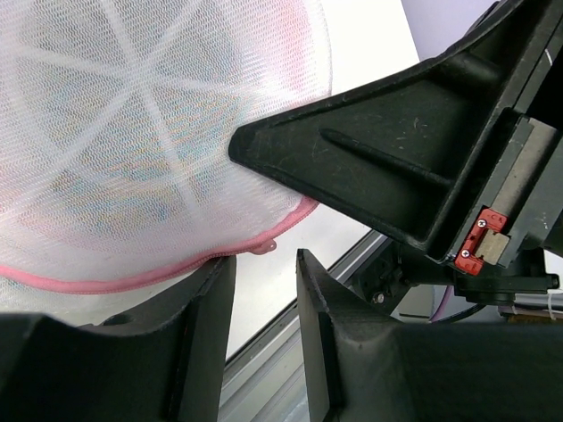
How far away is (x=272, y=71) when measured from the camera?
127mm

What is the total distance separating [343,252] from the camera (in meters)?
0.38

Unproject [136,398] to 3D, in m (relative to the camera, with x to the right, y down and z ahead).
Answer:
(-0.024, 0.031, 0.057)

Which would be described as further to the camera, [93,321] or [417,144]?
[93,321]

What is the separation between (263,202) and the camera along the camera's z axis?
0.14 metres

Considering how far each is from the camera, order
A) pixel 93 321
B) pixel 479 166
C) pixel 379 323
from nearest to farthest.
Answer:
pixel 379 323, pixel 479 166, pixel 93 321

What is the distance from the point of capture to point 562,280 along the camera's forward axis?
30.5cm

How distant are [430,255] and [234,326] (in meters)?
0.20

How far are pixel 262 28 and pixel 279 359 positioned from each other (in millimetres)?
264

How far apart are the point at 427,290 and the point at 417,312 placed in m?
0.04

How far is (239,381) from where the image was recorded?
0.27 m

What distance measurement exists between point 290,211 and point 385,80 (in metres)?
0.06

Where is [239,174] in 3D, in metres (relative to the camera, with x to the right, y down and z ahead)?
(-0.016, -0.014, 0.132)

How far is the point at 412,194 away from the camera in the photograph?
0.12 meters

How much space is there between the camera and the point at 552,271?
0.31 metres

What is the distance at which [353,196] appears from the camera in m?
0.13

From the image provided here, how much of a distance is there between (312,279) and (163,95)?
3.12 inches

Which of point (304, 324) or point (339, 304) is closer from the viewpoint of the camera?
point (339, 304)

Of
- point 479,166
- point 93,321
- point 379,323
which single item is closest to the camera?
point 379,323

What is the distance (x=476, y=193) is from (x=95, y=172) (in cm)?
12.1

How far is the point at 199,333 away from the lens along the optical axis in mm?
88

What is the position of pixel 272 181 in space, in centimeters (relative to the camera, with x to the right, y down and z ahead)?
(-0.3, -1.1, 13.4)

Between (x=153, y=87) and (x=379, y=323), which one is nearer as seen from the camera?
(x=379, y=323)
